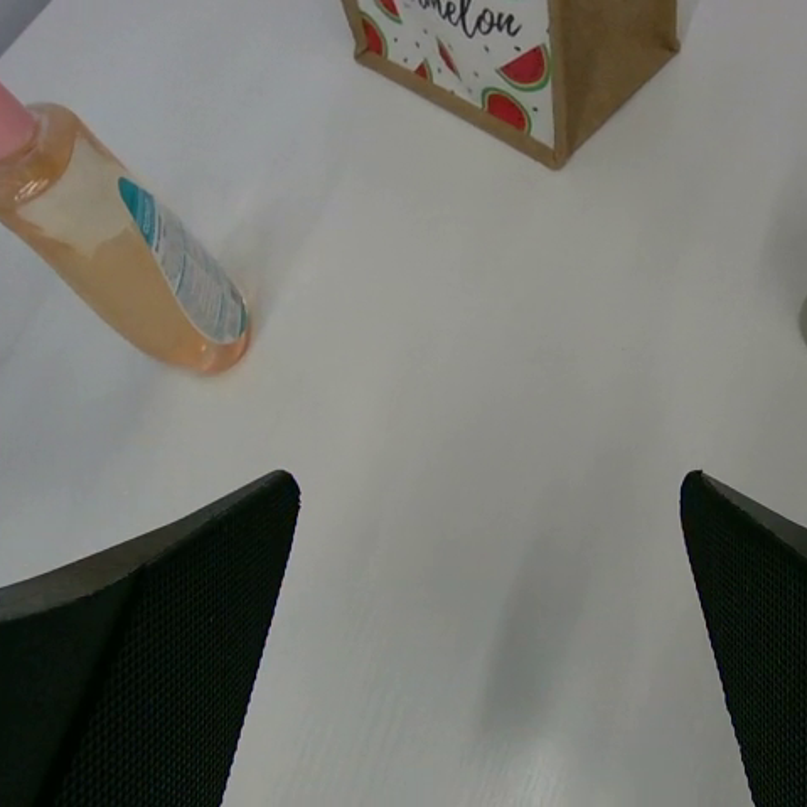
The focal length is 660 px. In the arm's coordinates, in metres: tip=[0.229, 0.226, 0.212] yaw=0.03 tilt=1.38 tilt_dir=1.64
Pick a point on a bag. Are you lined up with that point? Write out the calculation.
Bag: at (533, 71)
Spot straight below the gripper: (576, 626)
Offset right in the picture: about 0.000 m
Offset up in the picture: about 0.315 m
Picture right, in the arm's axes = (cos(yaw), sin(yaw)) = (cos(0.03), sin(0.03)) = (1.000, 0.030)
Picture up, in the arm's axes = (-sin(yaw), cos(yaw)) = (-0.030, 1.000)
Move = offset right * picture right + offset up * picture up = 0.000 * (1.000, 0.030) + 0.315 * (-0.030, 1.000) = (-0.009, 0.315) m
Target = tip + move = (0.229, 0.226) + (-0.009, 0.315) = (0.220, 0.541) m
Length of the move = sqrt((-0.009)^2 + 0.315^2) = 0.315 m
Lined up (within 0.02 m)? 0.315 >= 0.02, so no
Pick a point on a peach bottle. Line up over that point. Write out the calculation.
Peach bottle: at (36, 169)
Spot straight below the gripper: (576, 626)
Offset right in the picture: about -0.206 m
Offset up in the picture: about 0.171 m
Picture right, in the arm's axes = (cos(yaw), sin(yaw)) = (cos(0.03), sin(0.03)) = (1.000, 0.030)
Picture up, in the arm's axes = (-sin(yaw), cos(yaw)) = (-0.030, 1.000)
Move = offset right * picture right + offset up * picture up = -0.206 * (1.000, 0.030) + 0.171 * (-0.030, 1.000) = (-0.211, 0.165) m
Target = tip + move = (0.229, 0.226) + (-0.211, 0.165) = (0.018, 0.391) m
Length of the move = sqrt((-0.211)^2 + 0.165^2) = 0.268 m
Lined up already (within 0.02 m)? 0.268 >= 0.02, so no
